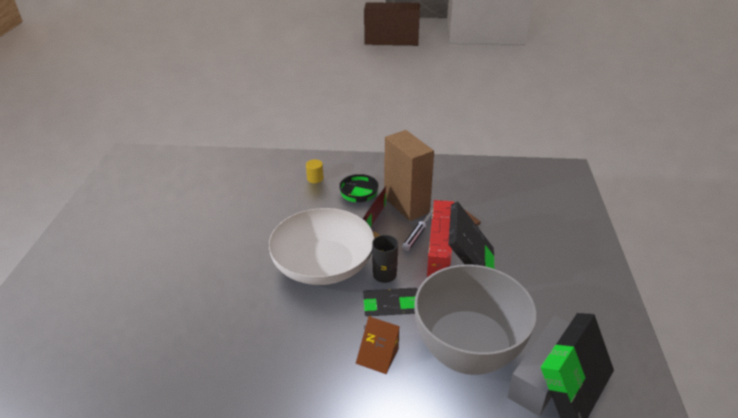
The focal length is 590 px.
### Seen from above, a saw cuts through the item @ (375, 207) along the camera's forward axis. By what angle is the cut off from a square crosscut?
Roughly 66°

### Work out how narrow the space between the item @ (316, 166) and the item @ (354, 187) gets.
Roughly 4 cm

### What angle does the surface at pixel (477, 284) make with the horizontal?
Roughly 76°

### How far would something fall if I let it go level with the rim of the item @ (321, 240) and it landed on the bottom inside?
Roughly 4 cm

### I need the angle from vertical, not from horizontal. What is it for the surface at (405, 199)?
Roughly 0°

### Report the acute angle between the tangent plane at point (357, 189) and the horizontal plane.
Roughly 0°

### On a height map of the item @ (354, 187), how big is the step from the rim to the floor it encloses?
Roughly 1 cm

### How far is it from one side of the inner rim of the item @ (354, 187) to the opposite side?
Roughly 7 cm

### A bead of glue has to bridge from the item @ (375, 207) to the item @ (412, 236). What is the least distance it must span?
Roughly 7 cm

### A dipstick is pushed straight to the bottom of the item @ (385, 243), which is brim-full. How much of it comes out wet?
Roughly 6 cm

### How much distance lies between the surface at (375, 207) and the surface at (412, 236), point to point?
Roughly 9 cm

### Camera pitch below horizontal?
Roughly 38°

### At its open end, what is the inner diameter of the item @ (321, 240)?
Roughly 17 cm

